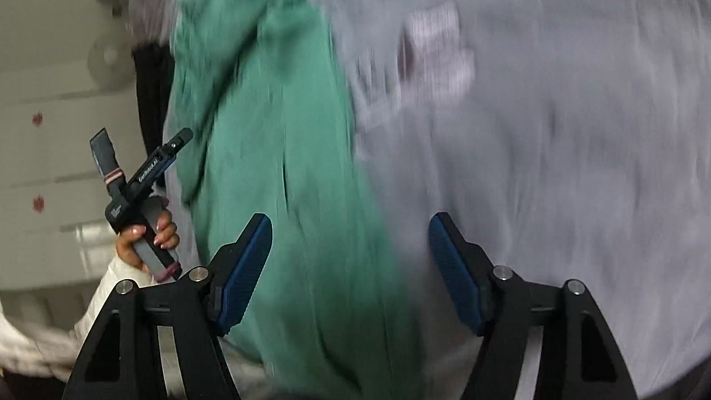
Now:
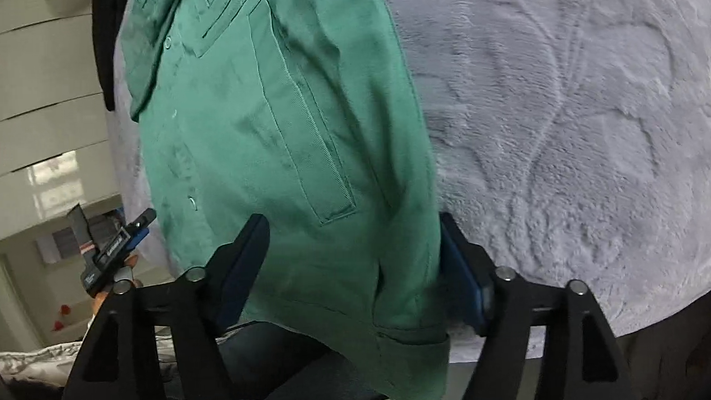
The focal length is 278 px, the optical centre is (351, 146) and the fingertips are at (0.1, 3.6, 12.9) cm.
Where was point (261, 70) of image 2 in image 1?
[285, 185]
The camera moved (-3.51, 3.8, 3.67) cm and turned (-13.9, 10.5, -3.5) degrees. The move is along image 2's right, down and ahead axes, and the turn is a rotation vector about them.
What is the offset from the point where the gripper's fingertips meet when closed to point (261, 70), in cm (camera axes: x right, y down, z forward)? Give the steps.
Match in image 1: (285, 185)
Lens distortion: too large to triangulate
Depth ≈ 16.6 cm
Right of the camera ≈ -5.8 cm
Down from the camera ≈ -4.9 cm
From the fingertips = (right, down, depth) − fingertips = (-5.8, -4.9, 16.6) − (0.1, 3.6, 12.9) = (-5.9, -8.5, 3.7) cm
Is that point where the fingertips would close? no
